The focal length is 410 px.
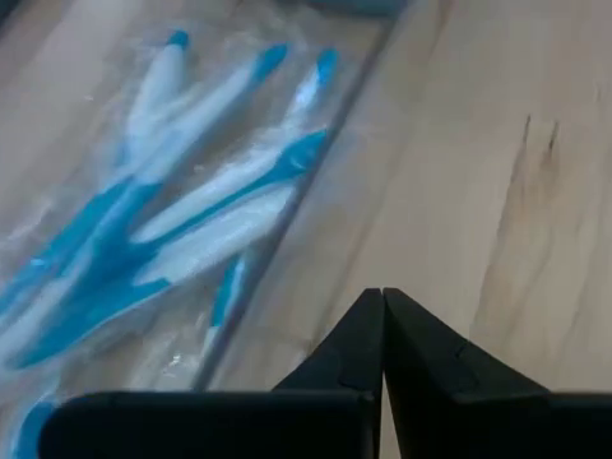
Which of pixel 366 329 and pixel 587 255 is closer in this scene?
pixel 366 329

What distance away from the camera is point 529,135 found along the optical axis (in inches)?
5.90

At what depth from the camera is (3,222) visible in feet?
0.608

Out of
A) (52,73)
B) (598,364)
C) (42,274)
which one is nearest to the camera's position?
(598,364)

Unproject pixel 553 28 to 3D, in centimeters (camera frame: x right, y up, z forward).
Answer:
(10.5, 8.6, 16.5)

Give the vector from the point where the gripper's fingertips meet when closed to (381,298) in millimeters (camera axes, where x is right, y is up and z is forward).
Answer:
(-4, 4, -13)

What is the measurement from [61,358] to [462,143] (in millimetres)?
167

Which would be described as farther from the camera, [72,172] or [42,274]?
[72,172]

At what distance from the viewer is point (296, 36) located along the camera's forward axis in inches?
7.41

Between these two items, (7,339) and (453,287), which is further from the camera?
(7,339)

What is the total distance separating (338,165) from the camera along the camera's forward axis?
0.162 meters

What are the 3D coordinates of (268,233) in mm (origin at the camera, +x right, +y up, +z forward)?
(-13, -2, 154)

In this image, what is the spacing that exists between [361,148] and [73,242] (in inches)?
4.55

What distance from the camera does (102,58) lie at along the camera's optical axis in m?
0.211

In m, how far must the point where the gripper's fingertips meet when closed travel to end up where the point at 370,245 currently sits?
0.042

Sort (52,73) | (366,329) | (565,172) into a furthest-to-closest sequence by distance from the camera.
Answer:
(52,73)
(565,172)
(366,329)

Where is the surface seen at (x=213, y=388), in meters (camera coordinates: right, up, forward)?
(-0.030, -0.053, 0.140)

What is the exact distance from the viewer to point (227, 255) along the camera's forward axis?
0.501 ft

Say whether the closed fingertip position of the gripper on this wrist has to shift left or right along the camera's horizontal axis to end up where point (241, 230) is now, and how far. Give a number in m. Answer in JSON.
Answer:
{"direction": "left", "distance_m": 0.044}

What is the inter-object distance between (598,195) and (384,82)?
0.309ft

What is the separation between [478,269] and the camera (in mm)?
136

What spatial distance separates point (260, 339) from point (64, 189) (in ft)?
0.365

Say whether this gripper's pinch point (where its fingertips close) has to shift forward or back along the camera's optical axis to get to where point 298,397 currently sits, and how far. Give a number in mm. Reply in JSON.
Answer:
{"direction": "back", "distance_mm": 73}

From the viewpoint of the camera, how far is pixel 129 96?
0.646 feet

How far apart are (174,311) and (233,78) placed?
9.9 cm

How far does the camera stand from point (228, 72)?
183 mm

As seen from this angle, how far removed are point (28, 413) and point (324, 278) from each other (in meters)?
0.112
